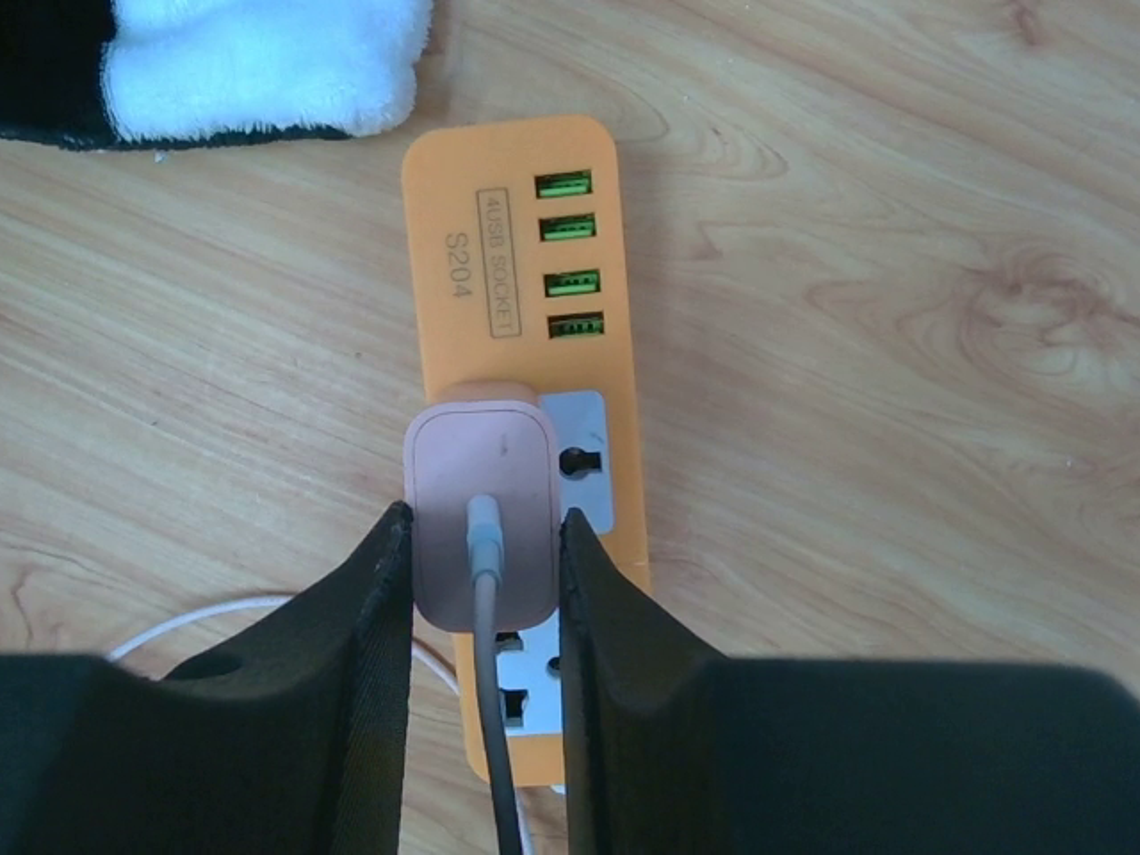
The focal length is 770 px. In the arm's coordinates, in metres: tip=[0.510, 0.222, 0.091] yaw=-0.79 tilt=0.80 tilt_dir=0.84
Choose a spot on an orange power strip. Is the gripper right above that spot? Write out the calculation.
Orange power strip: pixel (515, 303)
Where the gripper would land: (493, 523)
Error right in the image ~ 0.002 m
Error up in the image ~ 0.045 m
Image right, in the arm's axes = (cos(yaw), sin(yaw)) = (cos(-0.79), sin(-0.79)) = (0.704, -0.710)
Image up, in the arm's axes = (-sin(yaw), cos(yaw)) = (0.710, 0.704)
Move = error right * image right + error up * image up = 0.002 * (0.704, -0.710) + 0.045 * (0.710, 0.704) = (0.033, 0.030) m
Target = tip + move = (0.510, 0.222) + (0.033, 0.030) = (0.543, 0.252) m
Distance to move = sqrt(0.033**2 + 0.030**2) = 0.045 m
Lined up (within 0.02 m)? 0.045 >= 0.02, so no
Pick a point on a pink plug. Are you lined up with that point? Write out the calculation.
Pink plug: pixel (480, 460)
Where the gripper would land: (493, 523)
Error right in the image ~ -0.001 m
Error up in the image ~ 0.013 m
Image right, in the arm's axes = (cos(yaw), sin(yaw)) = (cos(-0.79), sin(-0.79)) = (0.704, -0.710)
Image up, in the arm's axes = (-sin(yaw), cos(yaw)) = (0.710, 0.704)
Move = error right * image right + error up * image up = -0.001 * (0.704, -0.710) + 0.013 * (0.710, 0.704) = (0.009, 0.010) m
Target = tip + move = (0.510, 0.222) + (0.009, 0.010) = (0.519, 0.232) m
Distance to move = sqrt(0.009**2 + 0.010**2) = 0.013 m
Lined up (within 0.02 m)? 0.013 < 0.02, so yes
